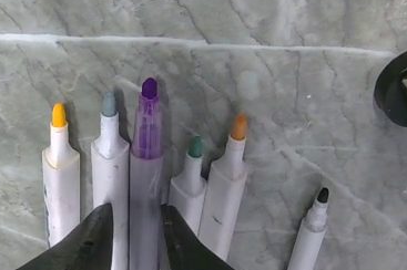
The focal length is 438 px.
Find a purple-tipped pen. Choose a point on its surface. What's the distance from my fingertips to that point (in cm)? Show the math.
Where the fingertips would meet: at (134, 214), depth ≈ 14.9 cm
Purple-tipped pen: at (146, 163), depth ≈ 14.3 cm
Forward = object depth − fingertip depth = 14.3 − 14.9 = -0.6 cm
Right of the fingertips ≈ 0.4 cm
Down from the fingertips ≈ -1.8 cm
Distance = √(forward² + right² + down²) = √((-0.6)² + 0.4² + (-1.8)²) = 1.9 cm
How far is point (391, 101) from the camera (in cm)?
12.6
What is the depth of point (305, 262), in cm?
16.8
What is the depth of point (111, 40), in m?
0.12
